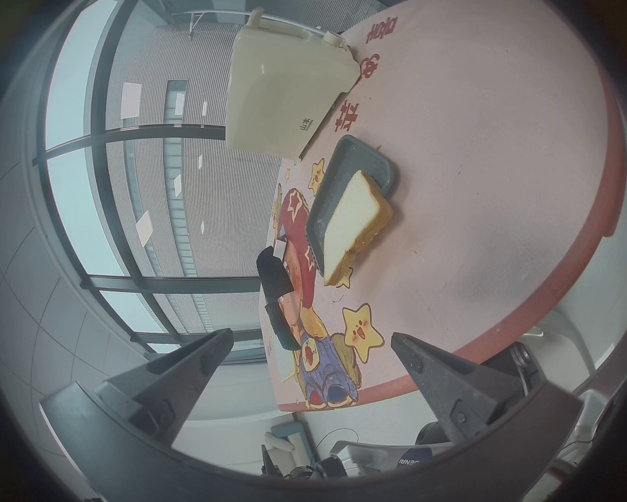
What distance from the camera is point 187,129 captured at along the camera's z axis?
0.72 meters

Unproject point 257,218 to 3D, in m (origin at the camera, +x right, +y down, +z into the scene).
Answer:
(-0.473, -0.270, 1.390)

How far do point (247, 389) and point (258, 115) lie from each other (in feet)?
13.19

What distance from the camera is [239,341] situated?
2572 mm

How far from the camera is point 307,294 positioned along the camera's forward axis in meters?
0.30

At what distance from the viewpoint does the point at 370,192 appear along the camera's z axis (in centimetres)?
12.5

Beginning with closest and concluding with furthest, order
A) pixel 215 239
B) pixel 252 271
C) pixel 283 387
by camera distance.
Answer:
pixel 283 387, pixel 215 239, pixel 252 271

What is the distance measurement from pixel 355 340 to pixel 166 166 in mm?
1431

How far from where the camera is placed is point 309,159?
0.30 m

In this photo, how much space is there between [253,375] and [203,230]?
122.92 inches

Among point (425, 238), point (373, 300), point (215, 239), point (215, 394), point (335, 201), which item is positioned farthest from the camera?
point (215, 394)

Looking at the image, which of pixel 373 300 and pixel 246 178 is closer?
pixel 373 300

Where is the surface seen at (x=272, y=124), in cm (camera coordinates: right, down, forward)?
(-6.6, -20.4, 23.0)

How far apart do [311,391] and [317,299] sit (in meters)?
0.20

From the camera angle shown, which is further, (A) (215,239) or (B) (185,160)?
(A) (215,239)

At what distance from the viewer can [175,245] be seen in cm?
127.8

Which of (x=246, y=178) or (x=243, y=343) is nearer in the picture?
(x=246, y=178)

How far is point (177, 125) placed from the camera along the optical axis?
0.69 meters

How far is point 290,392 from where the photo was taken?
0.42 metres

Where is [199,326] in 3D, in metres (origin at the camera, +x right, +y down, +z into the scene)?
(-1.747, 1.173, 2.180)

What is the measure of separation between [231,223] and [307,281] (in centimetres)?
126.5

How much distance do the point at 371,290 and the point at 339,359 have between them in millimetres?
118

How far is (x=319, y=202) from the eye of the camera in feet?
0.81
